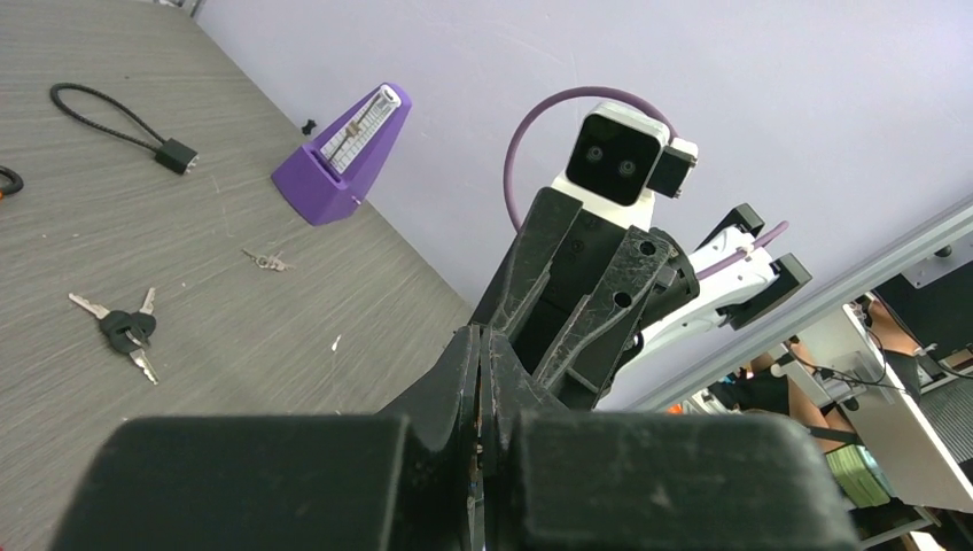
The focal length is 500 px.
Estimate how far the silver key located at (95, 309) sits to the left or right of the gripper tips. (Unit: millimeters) left: 313 mm
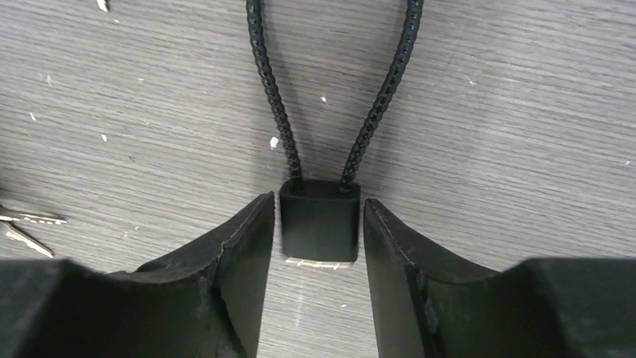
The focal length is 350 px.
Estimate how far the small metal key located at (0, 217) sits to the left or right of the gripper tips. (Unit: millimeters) left: 171 mm
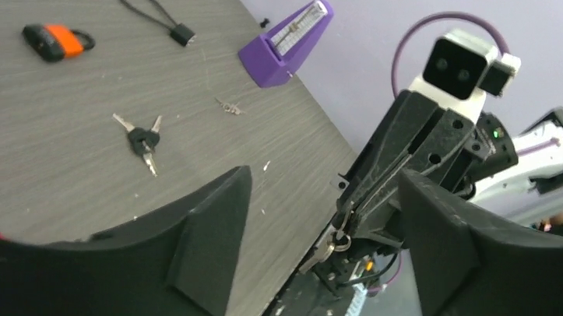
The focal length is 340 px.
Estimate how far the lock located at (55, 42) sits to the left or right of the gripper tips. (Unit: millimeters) left: 329 mm
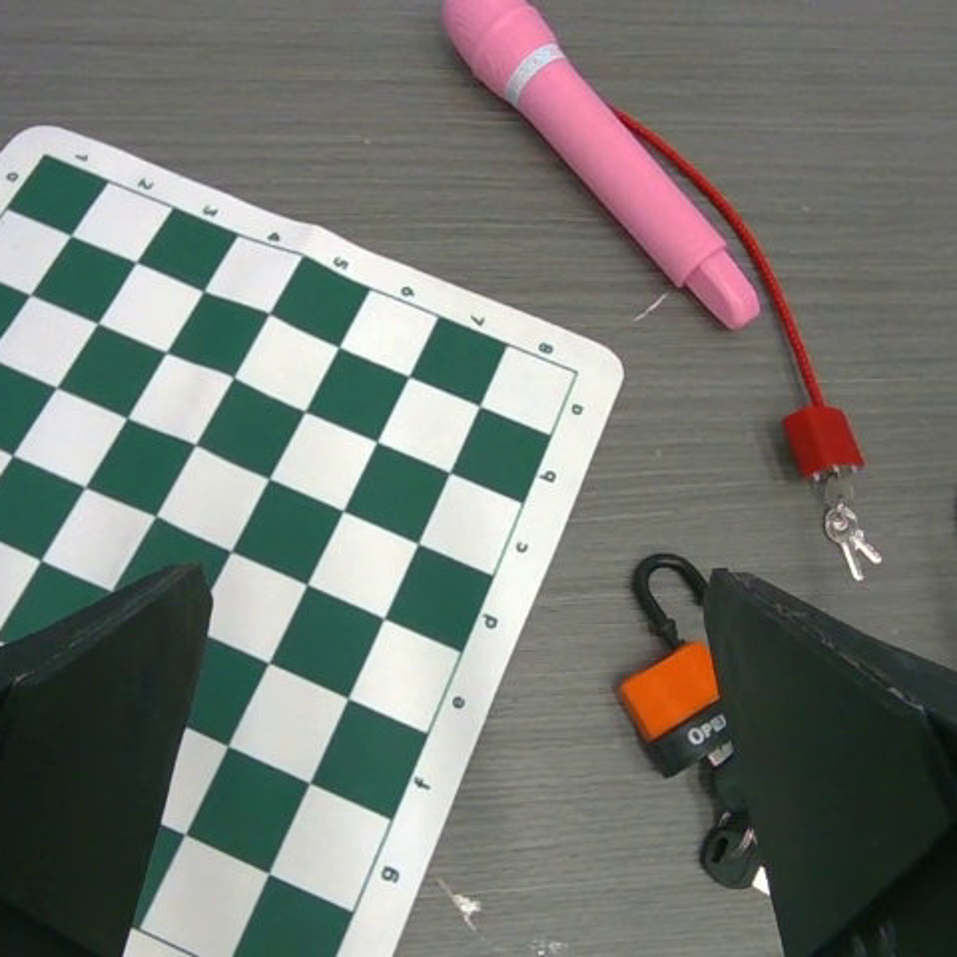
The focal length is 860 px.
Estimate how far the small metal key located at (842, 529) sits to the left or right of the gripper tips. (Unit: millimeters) right: 180 mm
